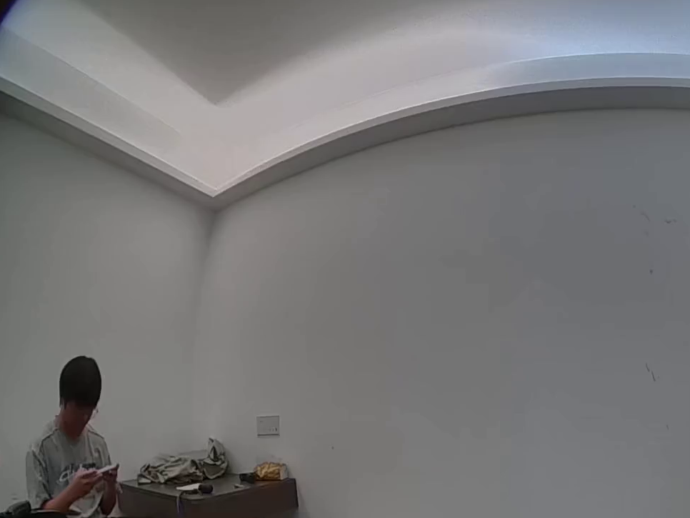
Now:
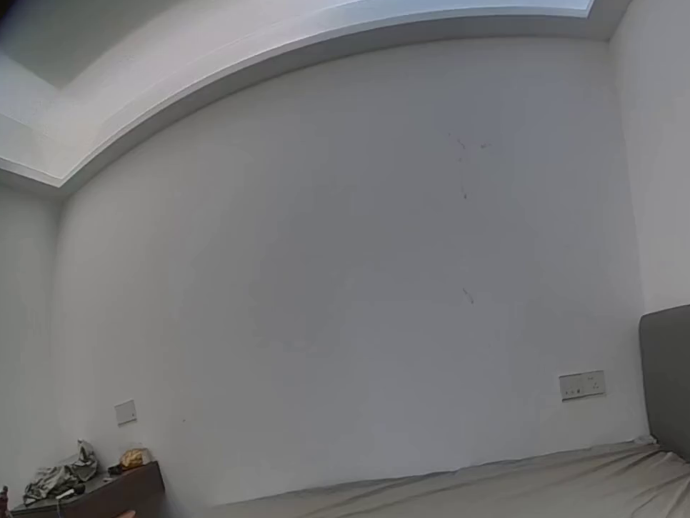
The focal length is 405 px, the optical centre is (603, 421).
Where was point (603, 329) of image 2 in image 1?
out of view
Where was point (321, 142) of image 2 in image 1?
[499, 199]
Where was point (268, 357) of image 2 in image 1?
[433, 405]
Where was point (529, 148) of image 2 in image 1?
out of view
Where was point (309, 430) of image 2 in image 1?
[468, 484]
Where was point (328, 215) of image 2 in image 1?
[508, 274]
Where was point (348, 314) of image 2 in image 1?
[524, 376]
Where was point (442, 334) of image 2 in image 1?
[619, 409]
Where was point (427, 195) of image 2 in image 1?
[611, 266]
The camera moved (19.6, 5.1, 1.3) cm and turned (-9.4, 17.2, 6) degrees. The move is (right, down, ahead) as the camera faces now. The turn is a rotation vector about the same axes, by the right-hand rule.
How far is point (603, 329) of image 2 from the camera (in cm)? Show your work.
In image 1: out of view, so can't triangulate
Depth ≈ 154.7 cm
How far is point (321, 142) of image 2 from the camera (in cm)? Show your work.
In image 1: (499, 199)
Lens distortion: too large to triangulate
Depth ≈ 109.6 cm
